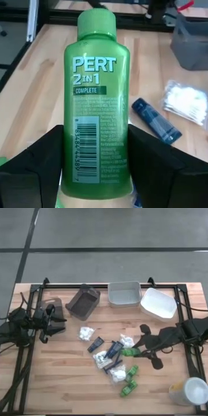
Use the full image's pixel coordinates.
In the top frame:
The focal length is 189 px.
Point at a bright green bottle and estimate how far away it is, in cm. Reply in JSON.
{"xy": [96, 86], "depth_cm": 9.0}
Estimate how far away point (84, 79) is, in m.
0.091
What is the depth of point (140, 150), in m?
0.082
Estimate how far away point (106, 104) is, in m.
0.090
